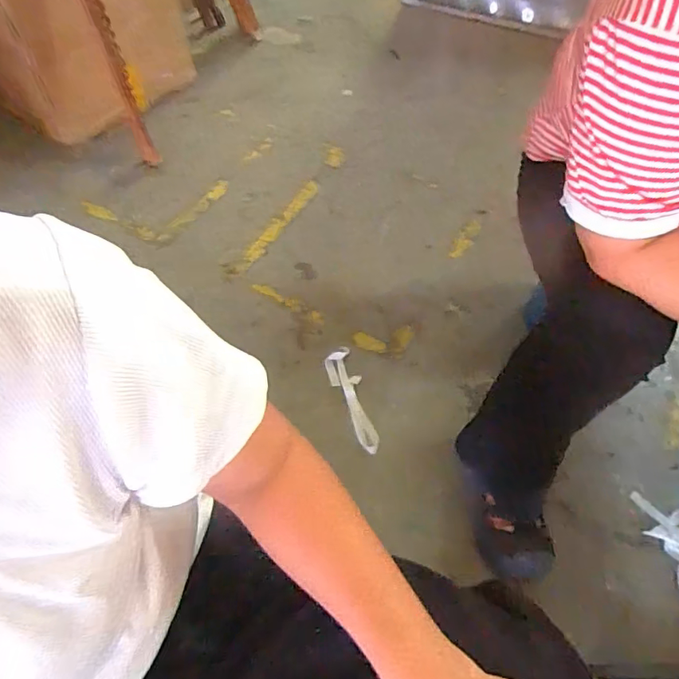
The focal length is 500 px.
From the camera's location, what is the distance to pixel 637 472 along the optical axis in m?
0.90

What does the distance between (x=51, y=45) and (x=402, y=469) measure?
52.41 inches

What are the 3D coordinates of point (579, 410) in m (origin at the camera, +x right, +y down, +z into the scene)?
(0.310, 0.092, 0.650)

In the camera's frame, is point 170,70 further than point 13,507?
Yes

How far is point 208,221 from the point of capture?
1.27 m

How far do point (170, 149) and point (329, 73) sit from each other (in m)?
0.56

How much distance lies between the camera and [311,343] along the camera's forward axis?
42.05 inches

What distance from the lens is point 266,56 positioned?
1.67m

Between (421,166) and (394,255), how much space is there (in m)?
0.34

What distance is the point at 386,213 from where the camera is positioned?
1267 mm

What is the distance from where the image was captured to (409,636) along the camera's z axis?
1.128 ft

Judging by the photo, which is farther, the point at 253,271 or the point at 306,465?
the point at 253,271

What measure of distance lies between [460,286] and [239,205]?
601 millimetres

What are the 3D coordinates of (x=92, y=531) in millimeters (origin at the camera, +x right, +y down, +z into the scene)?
(-115, 90, 236)

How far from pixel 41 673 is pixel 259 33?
6.166 ft

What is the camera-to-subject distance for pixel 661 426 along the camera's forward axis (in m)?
0.94

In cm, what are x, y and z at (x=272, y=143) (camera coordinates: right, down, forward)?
(-18.7, -55.3, 142.0)

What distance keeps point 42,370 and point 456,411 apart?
0.85 m

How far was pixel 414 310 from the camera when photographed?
3.583ft

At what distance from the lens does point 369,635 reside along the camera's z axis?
13.86 inches

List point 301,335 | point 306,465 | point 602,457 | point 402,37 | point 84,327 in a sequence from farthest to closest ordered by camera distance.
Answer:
point 402,37
point 301,335
point 602,457
point 306,465
point 84,327

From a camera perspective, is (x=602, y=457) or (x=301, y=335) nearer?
(x=602, y=457)

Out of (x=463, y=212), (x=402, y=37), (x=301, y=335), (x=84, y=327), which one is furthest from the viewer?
(x=402, y=37)
